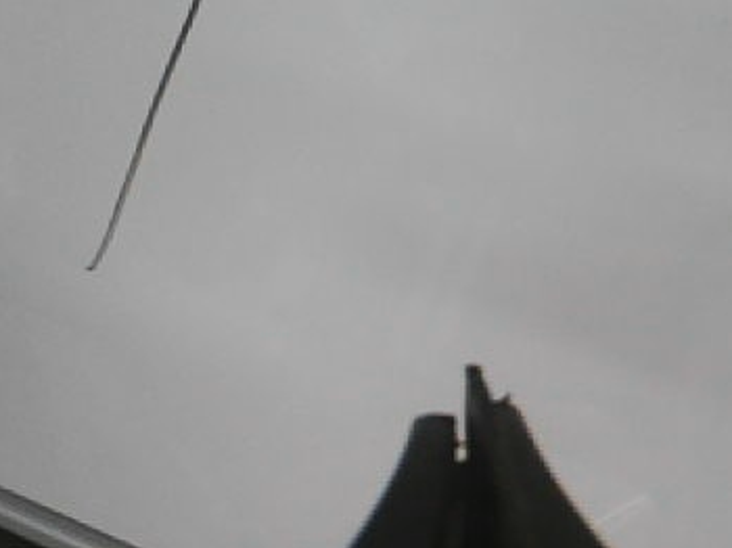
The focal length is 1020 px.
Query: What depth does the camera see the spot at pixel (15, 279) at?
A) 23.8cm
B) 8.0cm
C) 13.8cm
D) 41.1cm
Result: D)
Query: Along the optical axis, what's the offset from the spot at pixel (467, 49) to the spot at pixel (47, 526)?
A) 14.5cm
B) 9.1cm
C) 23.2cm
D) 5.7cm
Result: B)
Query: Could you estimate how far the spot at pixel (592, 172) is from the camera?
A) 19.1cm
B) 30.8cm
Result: B)
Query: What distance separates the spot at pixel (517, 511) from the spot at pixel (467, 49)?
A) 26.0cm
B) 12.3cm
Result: A)
